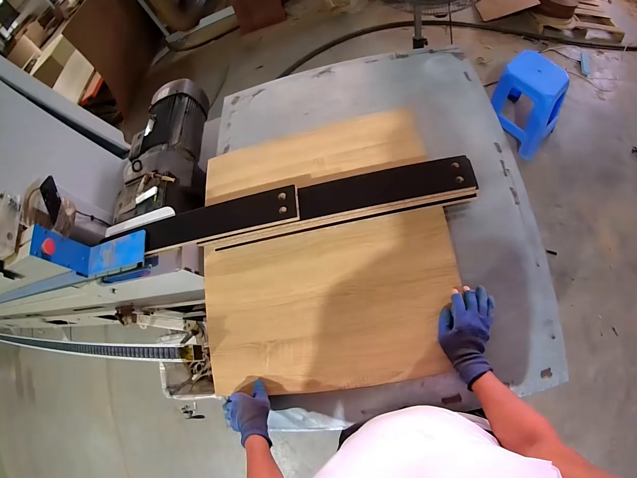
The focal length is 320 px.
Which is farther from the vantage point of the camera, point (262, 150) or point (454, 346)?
point (262, 150)

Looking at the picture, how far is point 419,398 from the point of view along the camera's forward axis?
578 millimetres

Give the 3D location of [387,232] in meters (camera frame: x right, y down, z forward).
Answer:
(0.147, -0.015, 0.672)

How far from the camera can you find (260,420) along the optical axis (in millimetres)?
527

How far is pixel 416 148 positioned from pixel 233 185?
46.6 cm

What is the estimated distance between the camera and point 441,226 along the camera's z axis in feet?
2.126

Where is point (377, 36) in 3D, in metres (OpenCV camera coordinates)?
(0.337, -1.320, 1.757)

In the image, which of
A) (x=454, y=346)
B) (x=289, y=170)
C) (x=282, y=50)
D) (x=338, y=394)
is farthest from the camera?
(x=282, y=50)

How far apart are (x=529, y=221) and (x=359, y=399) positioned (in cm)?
54.3

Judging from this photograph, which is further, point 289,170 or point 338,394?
point 289,170

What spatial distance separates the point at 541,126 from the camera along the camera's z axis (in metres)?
1.173

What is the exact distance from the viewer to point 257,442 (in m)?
0.476

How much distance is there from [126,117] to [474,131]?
2587 millimetres

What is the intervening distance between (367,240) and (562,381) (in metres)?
0.551

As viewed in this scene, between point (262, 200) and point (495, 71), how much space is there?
172.6cm

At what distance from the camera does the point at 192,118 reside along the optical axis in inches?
38.77

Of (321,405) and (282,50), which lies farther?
(282,50)

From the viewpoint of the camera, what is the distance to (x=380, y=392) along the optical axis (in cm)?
59.6

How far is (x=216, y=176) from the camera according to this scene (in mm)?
843

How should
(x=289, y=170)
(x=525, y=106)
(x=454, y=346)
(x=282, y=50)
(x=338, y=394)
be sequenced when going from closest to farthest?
1. (x=454, y=346)
2. (x=338, y=394)
3. (x=289, y=170)
4. (x=525, y=106)
5. (x=282, y=50)

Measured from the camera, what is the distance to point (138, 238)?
699 millimetres

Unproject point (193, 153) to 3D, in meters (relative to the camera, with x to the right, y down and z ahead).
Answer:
(-0.421, -0.277, 0.983)

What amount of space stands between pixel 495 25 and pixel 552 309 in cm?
202.9
